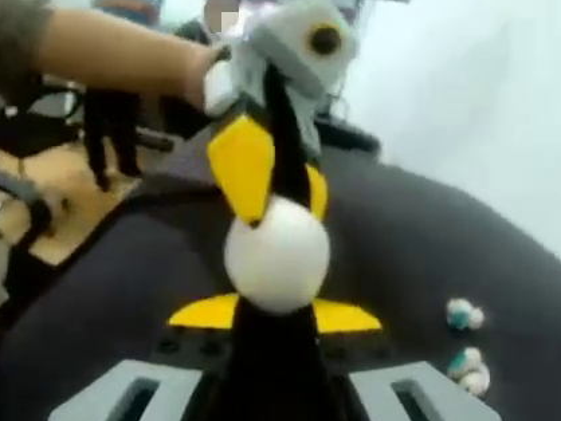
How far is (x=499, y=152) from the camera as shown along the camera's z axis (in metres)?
0.58

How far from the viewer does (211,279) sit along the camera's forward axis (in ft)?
0.46

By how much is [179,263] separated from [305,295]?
0.07 meters

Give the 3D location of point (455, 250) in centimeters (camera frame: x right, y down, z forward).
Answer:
(18.8, 4.9, 26.4)

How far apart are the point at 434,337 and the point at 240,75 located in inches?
7.36

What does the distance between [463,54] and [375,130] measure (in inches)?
27.64

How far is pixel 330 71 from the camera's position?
7.36 inches

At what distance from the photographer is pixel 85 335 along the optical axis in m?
0.08

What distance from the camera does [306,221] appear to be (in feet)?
0.38

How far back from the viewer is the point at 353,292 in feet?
0.53

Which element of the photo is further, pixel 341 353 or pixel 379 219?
pixel 379 219

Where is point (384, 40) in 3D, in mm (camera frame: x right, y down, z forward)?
(630, -981, 1376)

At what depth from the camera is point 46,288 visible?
3.51 inches

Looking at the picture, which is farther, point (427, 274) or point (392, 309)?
point (427, 274)

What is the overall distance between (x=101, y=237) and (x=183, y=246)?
0.158ft

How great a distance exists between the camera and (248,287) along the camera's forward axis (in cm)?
10.7

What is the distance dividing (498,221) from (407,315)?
0.47 metres

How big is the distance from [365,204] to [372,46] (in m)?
1.69

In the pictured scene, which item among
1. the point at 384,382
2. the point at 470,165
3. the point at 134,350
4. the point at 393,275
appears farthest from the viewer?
the point at 470,165

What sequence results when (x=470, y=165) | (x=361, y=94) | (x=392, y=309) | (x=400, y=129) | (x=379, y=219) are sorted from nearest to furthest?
(x=392, y=309) → (x=379, y=219) → (x=470, y=165) → (x=400, y=129) → (x=361, y=94)

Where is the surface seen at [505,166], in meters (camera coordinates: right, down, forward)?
(0.582, -0.086, 0.559)

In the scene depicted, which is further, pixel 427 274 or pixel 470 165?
pixel 470 165

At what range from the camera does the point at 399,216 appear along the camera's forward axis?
31.5 centimetres
